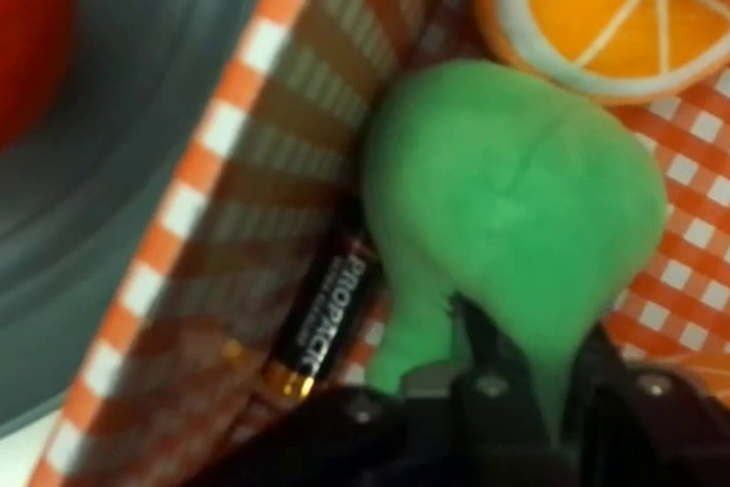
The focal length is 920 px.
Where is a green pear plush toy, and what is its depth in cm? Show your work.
Pixel: (512, 189)
Edge pixels: (364, 208), (632, 277)
Size in the image = √((632 - 364)² + (277 - 208)²) = 277 px
Actual size ≈ 4.8 cm
Depth = focal length · actual size / size in the image = 920 · 4.8 / 277 = 15.9 cm
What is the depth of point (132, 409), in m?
0.12
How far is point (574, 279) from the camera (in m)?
0.15
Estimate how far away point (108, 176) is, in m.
0.20
